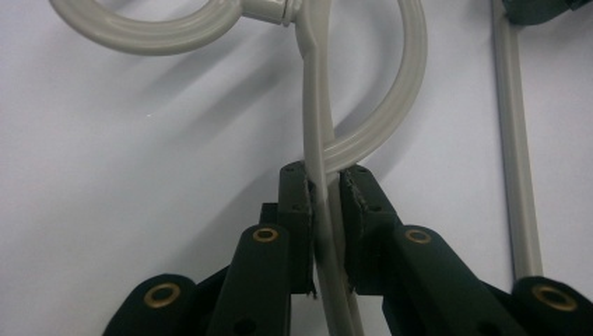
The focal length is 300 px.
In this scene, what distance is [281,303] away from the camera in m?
0.053

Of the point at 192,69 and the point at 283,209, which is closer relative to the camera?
the point at 283,209

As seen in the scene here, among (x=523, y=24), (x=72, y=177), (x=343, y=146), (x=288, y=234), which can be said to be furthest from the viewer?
(x=523, y=24)

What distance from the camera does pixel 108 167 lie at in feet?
0.417

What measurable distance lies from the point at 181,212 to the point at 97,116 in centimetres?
5.9

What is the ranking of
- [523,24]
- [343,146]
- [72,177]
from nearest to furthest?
[343,146] → [72,177] → [523,24]

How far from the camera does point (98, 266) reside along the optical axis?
11.5 cm

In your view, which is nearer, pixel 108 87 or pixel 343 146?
pixel 343 146

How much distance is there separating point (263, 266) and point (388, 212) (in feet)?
0.110

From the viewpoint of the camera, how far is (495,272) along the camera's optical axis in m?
0.123

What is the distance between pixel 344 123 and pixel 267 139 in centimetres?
3.6

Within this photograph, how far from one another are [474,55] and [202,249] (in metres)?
0.156

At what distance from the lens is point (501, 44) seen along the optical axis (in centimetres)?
14.9

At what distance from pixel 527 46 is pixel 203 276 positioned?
0.185 metres

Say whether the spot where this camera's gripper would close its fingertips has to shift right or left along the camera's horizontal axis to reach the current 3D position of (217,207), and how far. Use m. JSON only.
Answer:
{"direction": "left", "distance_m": 0.042}

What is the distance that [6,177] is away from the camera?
12.5 centimetres

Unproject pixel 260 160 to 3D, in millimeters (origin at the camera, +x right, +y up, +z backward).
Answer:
(-15, 3, -130)

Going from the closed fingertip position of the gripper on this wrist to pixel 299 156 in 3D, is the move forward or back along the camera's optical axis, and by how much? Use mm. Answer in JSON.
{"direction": "forward", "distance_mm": 19}

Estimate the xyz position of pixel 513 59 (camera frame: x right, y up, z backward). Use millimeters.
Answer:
(106, 53, -146)

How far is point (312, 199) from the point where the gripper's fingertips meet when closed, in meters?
0.022

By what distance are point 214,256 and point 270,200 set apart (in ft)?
0.100

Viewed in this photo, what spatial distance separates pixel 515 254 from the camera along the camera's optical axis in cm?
12.4

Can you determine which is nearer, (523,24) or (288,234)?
(288,234)

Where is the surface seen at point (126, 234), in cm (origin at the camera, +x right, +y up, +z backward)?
(-6.7, -2.6, -11.9)

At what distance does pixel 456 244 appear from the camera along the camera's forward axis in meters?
0.125

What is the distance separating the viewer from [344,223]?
0.089 meters

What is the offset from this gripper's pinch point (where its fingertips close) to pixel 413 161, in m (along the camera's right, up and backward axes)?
(0.042, 0.010, -0.020)
